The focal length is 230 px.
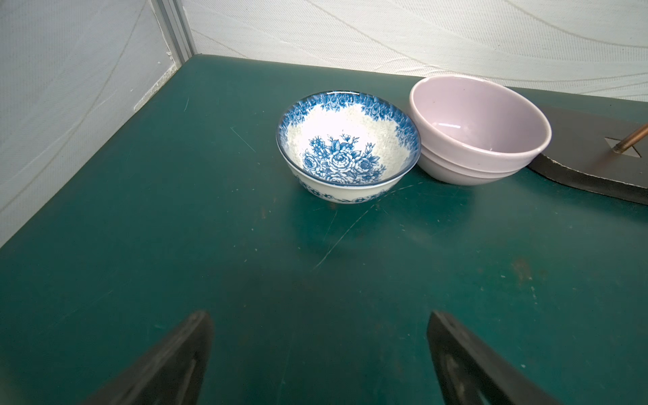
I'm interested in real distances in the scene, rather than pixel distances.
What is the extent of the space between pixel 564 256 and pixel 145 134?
1.409ft

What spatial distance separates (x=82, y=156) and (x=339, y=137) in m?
0.311

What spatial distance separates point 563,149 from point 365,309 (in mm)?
256

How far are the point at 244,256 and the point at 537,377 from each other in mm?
201

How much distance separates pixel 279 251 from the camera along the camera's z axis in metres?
0.177

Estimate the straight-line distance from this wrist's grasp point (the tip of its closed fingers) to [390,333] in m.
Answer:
0.074

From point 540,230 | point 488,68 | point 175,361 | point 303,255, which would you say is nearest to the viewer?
point 175,361

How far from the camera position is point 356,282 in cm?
16.4

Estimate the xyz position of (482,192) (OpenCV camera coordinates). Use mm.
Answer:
(157, -5, 221)

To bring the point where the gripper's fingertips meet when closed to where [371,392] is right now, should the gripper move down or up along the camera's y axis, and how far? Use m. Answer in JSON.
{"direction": "down", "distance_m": 0.053}

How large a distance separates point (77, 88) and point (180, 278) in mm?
277

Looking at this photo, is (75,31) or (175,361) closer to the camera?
(175,361)

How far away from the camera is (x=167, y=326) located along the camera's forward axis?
5.70 inches

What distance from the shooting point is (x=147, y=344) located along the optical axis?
139mm

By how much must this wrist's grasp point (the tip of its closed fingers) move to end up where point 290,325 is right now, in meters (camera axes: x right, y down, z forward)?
(-0.020, 0.027, 0.050)

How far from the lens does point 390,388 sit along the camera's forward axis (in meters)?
0.129

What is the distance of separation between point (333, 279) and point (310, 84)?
0.937 ft

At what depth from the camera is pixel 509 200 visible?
216 millimetres

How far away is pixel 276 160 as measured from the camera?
24.0cm

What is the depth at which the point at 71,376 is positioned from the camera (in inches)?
5.06

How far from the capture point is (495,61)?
35.1cm

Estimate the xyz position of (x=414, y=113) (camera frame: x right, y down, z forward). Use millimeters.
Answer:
(77, -65, 189)

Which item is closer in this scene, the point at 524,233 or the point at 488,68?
the point at 524,233

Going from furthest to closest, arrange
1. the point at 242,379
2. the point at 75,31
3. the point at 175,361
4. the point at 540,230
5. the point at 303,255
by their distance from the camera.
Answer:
the point at 75,31 > the point at 540,230 > the point at 303,255 > the point at 242,379 > the point at 175,361

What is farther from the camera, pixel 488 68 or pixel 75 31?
pixel 488 68

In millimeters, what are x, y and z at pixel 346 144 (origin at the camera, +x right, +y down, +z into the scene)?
(25, -49, 227)

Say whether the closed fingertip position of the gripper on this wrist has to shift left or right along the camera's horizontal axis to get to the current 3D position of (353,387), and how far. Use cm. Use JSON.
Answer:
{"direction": "right", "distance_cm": 1.8}
